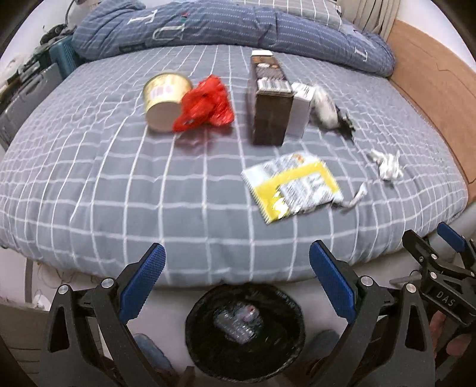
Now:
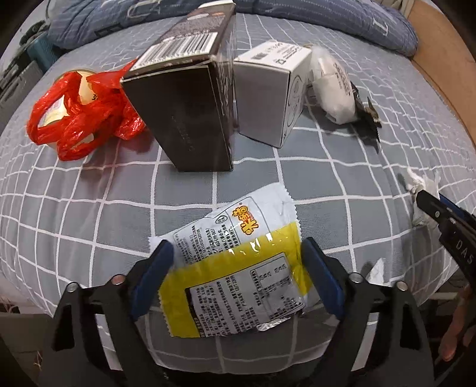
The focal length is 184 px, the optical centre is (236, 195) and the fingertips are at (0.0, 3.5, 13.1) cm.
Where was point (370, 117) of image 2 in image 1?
[347, 125]
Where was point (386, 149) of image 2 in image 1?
[358, 142]
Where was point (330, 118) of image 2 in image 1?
[324, 125]
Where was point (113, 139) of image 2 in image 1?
[202, 125]
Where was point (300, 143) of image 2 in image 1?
[310, 137]
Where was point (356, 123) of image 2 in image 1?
[339, 128]
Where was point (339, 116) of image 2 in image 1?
[329, 124]
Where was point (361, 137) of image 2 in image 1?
[343, 135]
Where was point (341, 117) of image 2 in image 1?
[330, 124]
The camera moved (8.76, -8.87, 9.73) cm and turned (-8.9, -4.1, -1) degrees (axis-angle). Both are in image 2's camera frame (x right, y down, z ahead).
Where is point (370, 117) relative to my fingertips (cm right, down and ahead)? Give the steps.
In image 1: (347, 125)
Lens distortion: too large to triangulate
Estimated depth ≈ 13.8 cm
Right of the camera ≈ 13.8 cm
Down from the camera ≈ -8.0 cm
From the fingertips = (right, down, depth) − fingertips = (13.8, -8.0, 13.8) − (0.0, 3.5, 13.1) = (13.8, -11.5, 0.7) cm
Between the fingers? no
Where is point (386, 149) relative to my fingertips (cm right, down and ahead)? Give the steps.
In image 1: (358, 142)
Lens distortion: too large to triangulate
Estimated depth ≈ 15.9 cm
Right of the camera ≈ 17.9 cm
Down from the camera ≈ -5.6 cm
From the fingertips = (right, down, depth) − fingertips = (17.9, -5.6, 15.9) − (0.0, 3.5, 13.1) = (17.9, -9.1, 2.8) cm
Between the fingers? no
